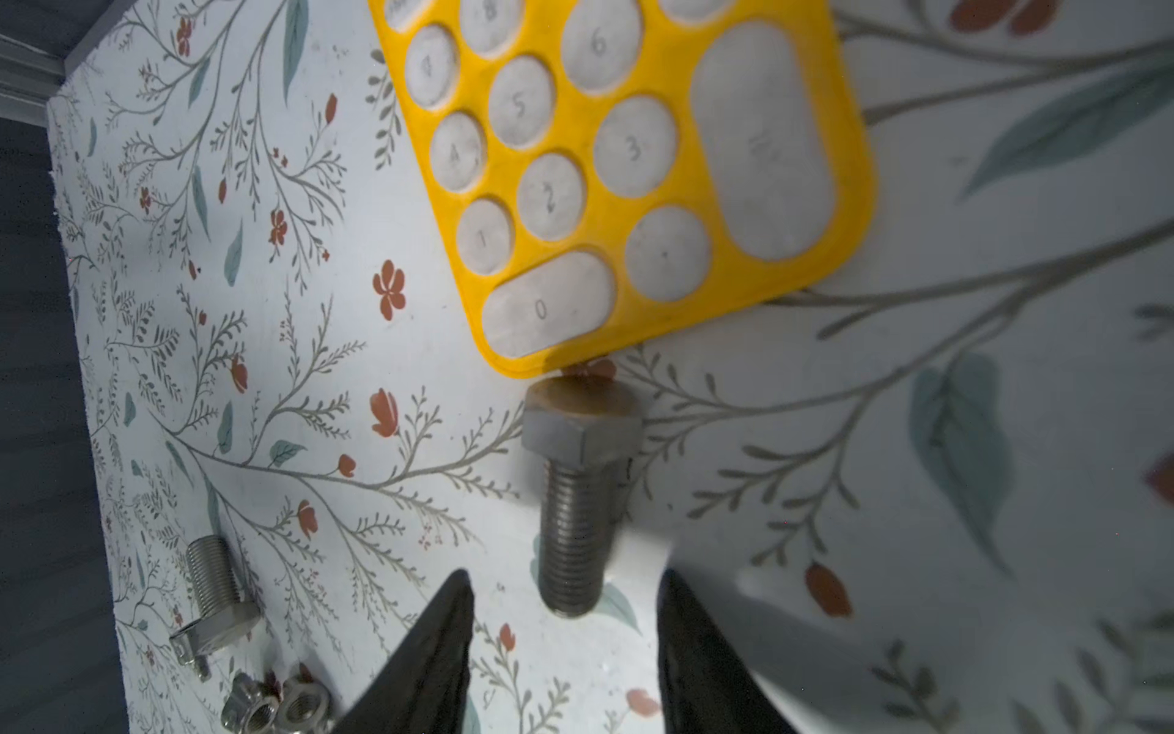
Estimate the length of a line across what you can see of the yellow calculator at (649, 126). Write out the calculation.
Actual size ≈ 8.6 cm
Edge pixels: (430, 195), (843, 65)
Size in the image = √((843 − 430)² + (195 − 65)²) = 433 px
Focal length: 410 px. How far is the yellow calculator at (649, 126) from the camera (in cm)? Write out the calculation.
Distance = focal length × actual size ÷ size in the image = 410 × 8.6 ÷ 433 = 8.1 cm
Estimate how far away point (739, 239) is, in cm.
7.1
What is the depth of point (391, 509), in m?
0.145
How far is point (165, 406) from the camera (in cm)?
24.9
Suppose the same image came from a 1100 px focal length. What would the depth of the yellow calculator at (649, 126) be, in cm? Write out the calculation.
Distance = focal length × actual size ÷ size in the image = 1100 × 8.6 ÷ 433 = 21.8 cm
